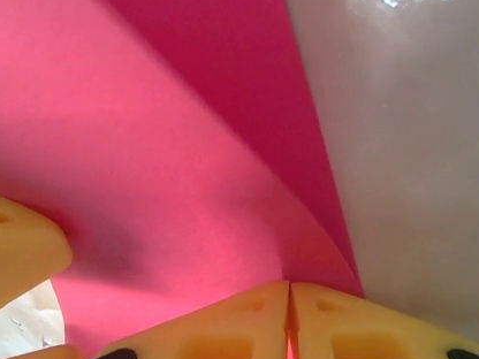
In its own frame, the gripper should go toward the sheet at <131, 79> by 3.1 cm to the left and 4.4 cm up.
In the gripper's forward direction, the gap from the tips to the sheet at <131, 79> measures 1.3 cm.
